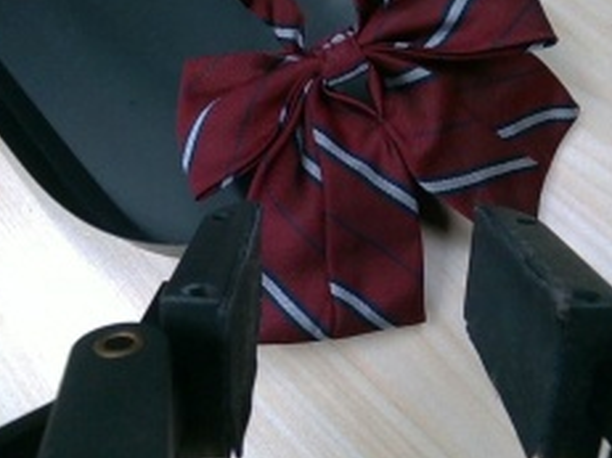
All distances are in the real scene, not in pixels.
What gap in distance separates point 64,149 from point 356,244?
0.441 ft

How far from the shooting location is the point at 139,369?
6.6 centimetres

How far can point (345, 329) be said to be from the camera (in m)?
0.194

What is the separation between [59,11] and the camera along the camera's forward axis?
258 mm

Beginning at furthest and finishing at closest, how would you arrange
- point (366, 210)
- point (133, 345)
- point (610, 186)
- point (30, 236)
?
point (30, 236) > point (610, 186) > point (366, 210) > point (133, 345)

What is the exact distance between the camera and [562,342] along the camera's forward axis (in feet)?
0.235

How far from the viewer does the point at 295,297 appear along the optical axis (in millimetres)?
191

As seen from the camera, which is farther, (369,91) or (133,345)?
(369,91)

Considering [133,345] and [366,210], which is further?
[366,210]

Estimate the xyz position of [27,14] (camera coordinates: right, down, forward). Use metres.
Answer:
(-0.128, -0.099, 0.260)

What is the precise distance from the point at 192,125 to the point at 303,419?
0.111m

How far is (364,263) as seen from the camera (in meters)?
0.193

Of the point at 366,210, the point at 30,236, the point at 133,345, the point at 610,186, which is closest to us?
the point at 133,345

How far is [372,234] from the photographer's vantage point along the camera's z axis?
0.191m

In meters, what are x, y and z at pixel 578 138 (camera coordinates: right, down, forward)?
(0.103, -0.034, 0.215)

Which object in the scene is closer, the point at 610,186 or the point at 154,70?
the point at 610,186

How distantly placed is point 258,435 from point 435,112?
0.127 meters

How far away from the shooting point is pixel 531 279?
0.258ft

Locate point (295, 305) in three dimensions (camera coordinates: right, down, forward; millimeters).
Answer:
(-3, 25, 192)

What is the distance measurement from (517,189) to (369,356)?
3.10 inches

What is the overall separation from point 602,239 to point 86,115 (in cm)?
21.0

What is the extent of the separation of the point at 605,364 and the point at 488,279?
2.4 cm

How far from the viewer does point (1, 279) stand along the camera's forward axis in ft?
0.765
